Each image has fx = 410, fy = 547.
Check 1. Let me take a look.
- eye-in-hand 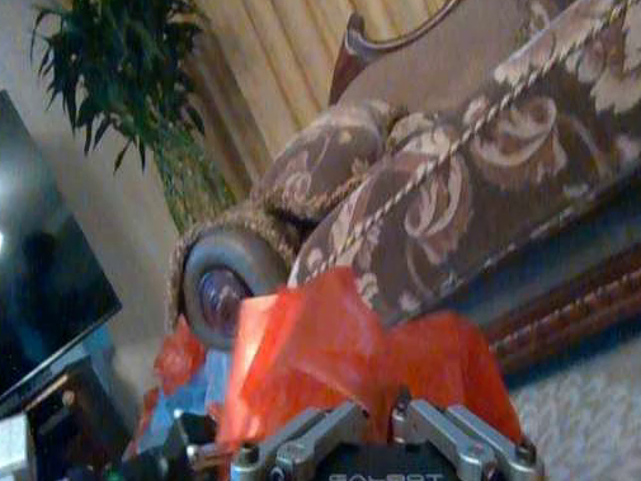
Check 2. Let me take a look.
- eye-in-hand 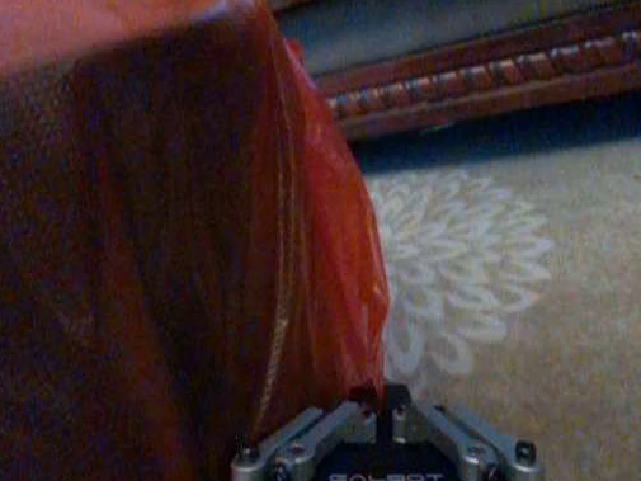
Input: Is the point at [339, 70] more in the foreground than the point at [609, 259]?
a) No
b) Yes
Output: a) No
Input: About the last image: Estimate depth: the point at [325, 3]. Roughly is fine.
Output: 0.6 m.
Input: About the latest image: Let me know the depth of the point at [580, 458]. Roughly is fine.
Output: 0.3 m.
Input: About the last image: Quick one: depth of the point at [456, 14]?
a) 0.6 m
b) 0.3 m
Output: a) 0.6 m
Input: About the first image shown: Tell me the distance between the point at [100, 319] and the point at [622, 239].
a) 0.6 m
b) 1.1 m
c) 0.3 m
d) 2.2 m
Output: d) 2.2 m
